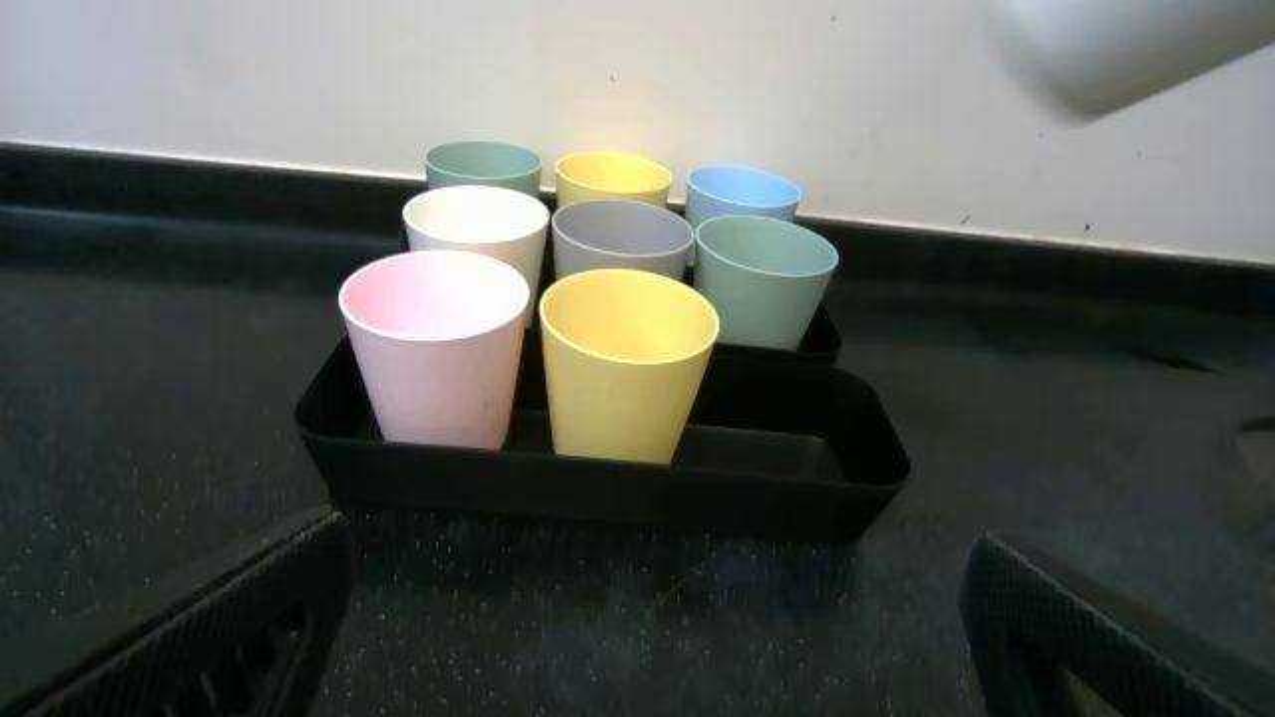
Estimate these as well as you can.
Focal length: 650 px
The real width of the yellow cup seen at [626, 319] is roughly 0.064 m.
The distance separating the black tray seen at [785, 486] and the pink cup seen at [431, 301] is roughly 0.177 m.
